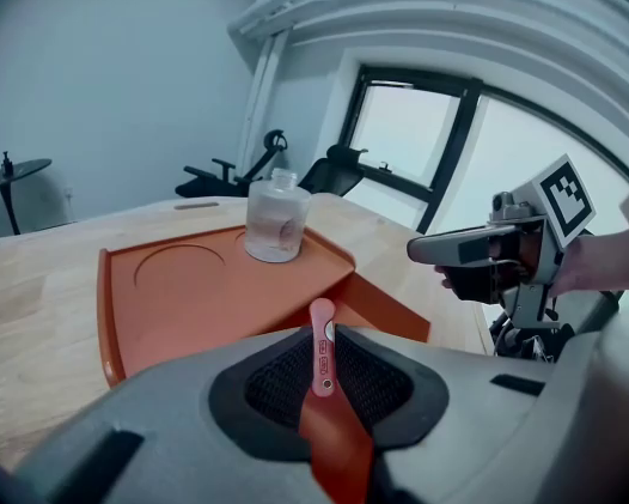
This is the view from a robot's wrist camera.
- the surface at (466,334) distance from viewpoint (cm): 25.5
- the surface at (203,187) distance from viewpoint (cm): 112.7
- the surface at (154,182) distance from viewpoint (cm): 131.3
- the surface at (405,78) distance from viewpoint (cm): 91.6
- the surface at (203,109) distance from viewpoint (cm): 126.2
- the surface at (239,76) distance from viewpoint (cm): 126.9
